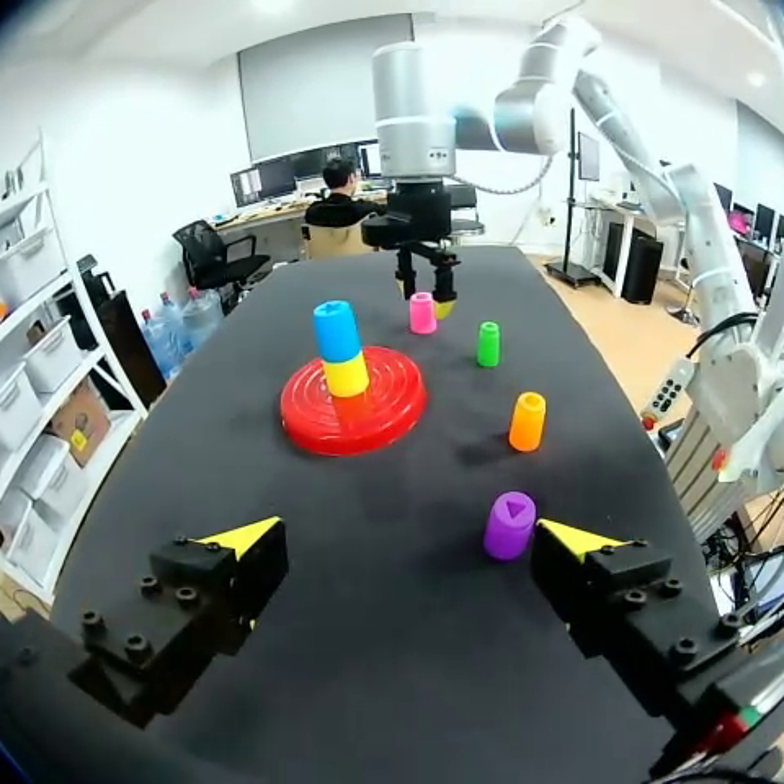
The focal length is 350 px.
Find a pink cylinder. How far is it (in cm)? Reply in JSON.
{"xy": [423, 312], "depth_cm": 49.7}
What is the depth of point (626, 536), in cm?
23.7
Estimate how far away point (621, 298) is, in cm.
242.6
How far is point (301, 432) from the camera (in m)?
0.348
